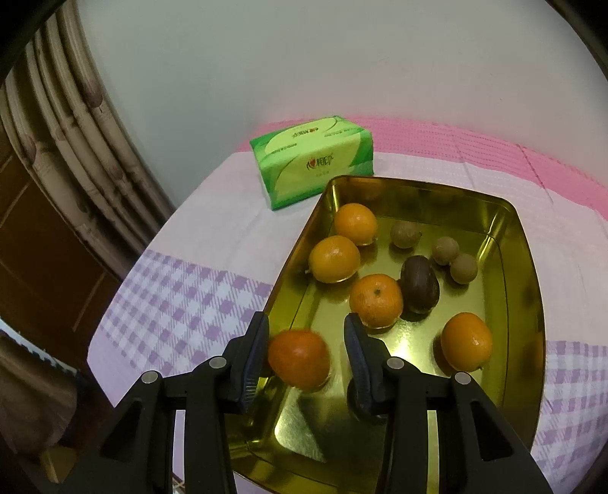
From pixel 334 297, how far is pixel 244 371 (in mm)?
118

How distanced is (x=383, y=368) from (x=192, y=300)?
0.196 metres

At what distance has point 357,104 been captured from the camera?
1.259 ft

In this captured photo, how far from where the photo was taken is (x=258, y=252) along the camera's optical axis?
0.231m

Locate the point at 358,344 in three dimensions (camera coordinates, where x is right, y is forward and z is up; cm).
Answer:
(2.2, 9.2, -3.7)

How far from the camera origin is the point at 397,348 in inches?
5.83

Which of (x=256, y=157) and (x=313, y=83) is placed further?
(x=313, y=83)

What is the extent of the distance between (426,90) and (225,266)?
0.440 metres

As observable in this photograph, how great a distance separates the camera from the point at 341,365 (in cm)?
15.0

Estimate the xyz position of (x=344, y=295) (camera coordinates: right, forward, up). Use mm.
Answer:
(31, 183, -30)

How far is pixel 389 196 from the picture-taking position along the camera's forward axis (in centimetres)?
20.0

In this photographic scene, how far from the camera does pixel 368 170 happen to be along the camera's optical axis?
0.864 feet

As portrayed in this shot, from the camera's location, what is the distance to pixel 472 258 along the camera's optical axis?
0.500ft

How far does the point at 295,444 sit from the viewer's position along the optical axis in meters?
0.121

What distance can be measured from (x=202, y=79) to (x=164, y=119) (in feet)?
0.785

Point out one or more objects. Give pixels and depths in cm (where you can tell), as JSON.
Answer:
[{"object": "orange", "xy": [300, 358], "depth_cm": 12.3}, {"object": "tin", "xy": [528, 266]}]

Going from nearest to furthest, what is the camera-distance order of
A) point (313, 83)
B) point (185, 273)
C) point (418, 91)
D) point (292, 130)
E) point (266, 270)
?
point (266, 270) → point (185, 273) → point (292, 130) → point (418, 91) → point (313, 83)

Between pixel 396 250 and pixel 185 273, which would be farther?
pixel 185 273
